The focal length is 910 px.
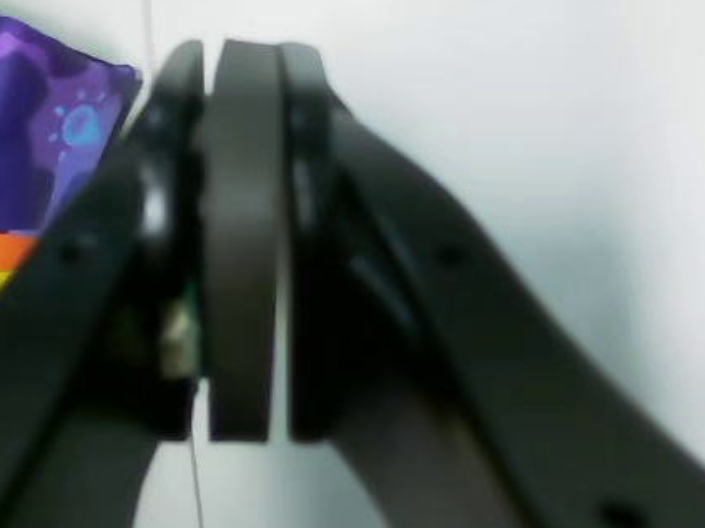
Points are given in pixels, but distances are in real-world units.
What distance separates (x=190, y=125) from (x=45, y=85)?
14.8 cm

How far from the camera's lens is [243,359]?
0.092 metres

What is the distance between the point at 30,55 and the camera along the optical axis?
22.8cm

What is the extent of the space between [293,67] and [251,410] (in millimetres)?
40

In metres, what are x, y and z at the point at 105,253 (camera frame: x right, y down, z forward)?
(-0.023, -0.001, 0.083)

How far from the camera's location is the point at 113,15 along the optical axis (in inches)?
9.20

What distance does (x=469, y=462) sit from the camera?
0.069 metres

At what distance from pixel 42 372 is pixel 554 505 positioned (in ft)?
0.126

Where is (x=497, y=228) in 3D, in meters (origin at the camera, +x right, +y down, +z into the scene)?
(0.032, -0.008, 0.208)

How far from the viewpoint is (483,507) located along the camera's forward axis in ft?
0.223

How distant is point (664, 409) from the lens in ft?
0.652

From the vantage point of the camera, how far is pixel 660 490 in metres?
0.064

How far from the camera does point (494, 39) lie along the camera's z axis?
209mm

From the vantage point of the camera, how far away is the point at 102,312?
0.253 ft

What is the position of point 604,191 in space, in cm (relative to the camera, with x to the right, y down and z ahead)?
(5.3, -1.6, 20.3)

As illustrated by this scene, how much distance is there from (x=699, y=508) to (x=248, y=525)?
0.567 feet

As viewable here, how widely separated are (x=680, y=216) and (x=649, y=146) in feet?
0.053
